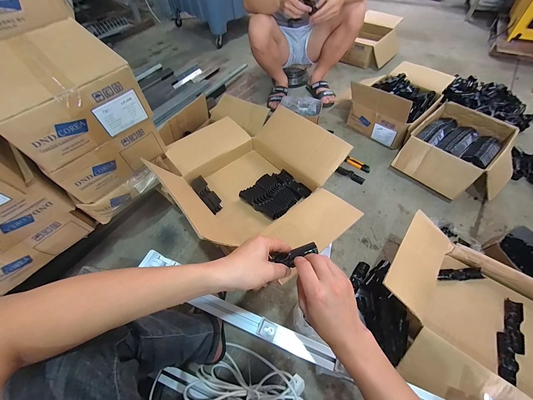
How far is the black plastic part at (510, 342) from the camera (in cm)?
56.4
